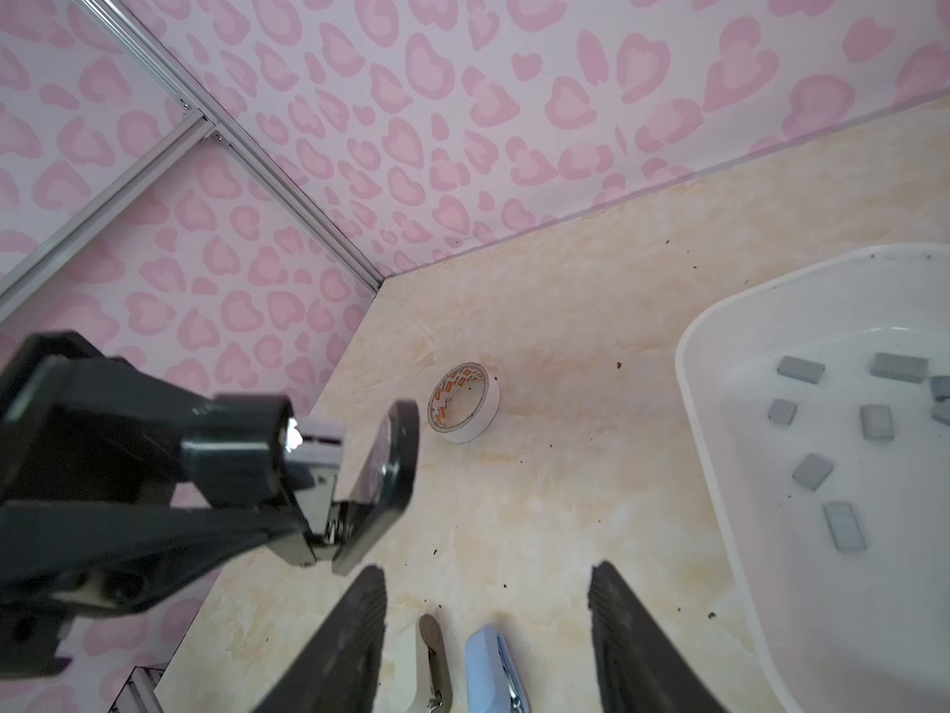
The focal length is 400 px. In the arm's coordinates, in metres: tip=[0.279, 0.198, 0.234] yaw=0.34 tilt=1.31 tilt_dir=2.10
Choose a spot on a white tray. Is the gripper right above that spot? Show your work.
White tray: pixel (696, 396)
Where the gripper would land: (706, 694)
Offset right in the image: about 0.059 m, ignoring height (the point only appears left of the landing spot because of the viewpoint)
Offset up in the image: about 0.138 m
Image right, in the arm's axes = (cos(yaw), sin(yaw)) = (cos(0.34), sin(0.34)) = (0.943, 0.333)
Image up, in the arm's axes = (-sin(yaw), cos(yaw)) = (-0.333, 0.943)
Move = offset right * image right + offset up * image up = 0.059 * (0.943, 0.333) + 0.138 * (-0.333, 0.943) = (0.010, 0.150) m
Goal = tip + move = (0.279, 0.198) + (0.010, 0.150) = (0.289, 0.348) m
Distance to move = sqrt(0.010^2 + 0.150^2) = 0.150 m
Lined up (within 0.02 m)? 0.150 >= 0.02, so no
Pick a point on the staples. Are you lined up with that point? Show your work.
Staples: pixel (877, 422)
Where the gripper would land: (706, 694)
Offset right in the image: about 0.145 m
Offset up in the image: about 0.112 m
Image right, in the arm's axes = (cos(yaw), sin(yaw)) = (cos(0.34), sin(0.34)) = (0.943, 0.333)
Image up, in the arm's axes = (-sin(yaw), cos(yaw)) = (-0.333, 0.943)
Move = offset right * image right + offset up * image up = 0.145 * (0.943, 0.333) + 0.112 * (-0.333, 0.943) = (0.099, 0.154) m
Goal = tip + move = (0.279, 0.198) + (0.099, 0.154) = (0.378, 0.352) m
Distance to move = sqrt(0.099^2 + 0.154^2) = 0.183 m
Lined up (within 0.02 m)? 0.183 >= 0.02, so no
